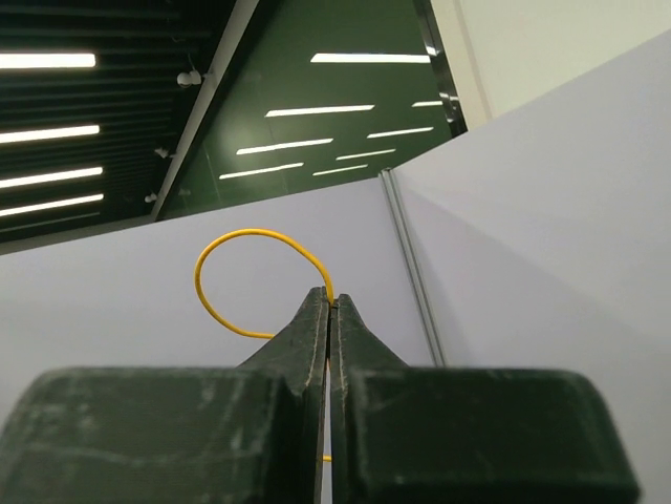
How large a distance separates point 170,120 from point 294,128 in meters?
1.447

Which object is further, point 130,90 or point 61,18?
point 130,90

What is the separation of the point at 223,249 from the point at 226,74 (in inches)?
65.23

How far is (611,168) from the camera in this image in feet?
2.204

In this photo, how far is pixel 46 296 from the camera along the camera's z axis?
75.1 centimetres

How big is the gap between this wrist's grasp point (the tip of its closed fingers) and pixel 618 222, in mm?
715

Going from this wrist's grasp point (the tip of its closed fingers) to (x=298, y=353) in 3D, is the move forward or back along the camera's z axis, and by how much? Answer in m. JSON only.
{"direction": "back", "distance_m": 0.061}

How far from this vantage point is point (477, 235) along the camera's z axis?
0.937 metres

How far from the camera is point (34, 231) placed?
13.103ft

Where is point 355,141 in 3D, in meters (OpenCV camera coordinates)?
(0.076, -0.445, 1.660)

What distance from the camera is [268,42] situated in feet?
6.664

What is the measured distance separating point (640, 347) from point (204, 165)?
3.108m

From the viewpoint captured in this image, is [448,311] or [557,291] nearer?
[557,291]

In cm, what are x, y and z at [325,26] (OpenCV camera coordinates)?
(-4.6, -89.6, 162.8)

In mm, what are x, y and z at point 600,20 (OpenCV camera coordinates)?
(545, -479, 842)

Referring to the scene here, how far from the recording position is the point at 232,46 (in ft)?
6.654

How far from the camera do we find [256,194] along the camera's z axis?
2.616 meters

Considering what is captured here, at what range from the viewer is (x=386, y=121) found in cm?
148.4

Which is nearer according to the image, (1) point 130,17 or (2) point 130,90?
(1) point 130,17

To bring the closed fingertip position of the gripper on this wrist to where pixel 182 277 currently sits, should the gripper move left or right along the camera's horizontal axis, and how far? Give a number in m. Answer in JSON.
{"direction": "left", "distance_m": 0.322}

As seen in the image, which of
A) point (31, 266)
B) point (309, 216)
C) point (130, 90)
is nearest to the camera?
point (31, 266)

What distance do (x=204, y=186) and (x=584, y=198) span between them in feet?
10.079

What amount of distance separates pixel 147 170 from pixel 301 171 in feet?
8.027

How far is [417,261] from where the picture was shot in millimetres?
1125

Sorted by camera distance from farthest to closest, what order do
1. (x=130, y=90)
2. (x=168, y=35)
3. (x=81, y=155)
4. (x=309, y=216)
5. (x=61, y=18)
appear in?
(x=81, y=155), (x=130, y=90), (x=168, y=35), (x=61, y=18), (x=309, y=216)

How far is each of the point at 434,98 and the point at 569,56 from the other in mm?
428

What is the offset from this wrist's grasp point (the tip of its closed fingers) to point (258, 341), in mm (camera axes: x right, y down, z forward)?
(-173, 183, 765)
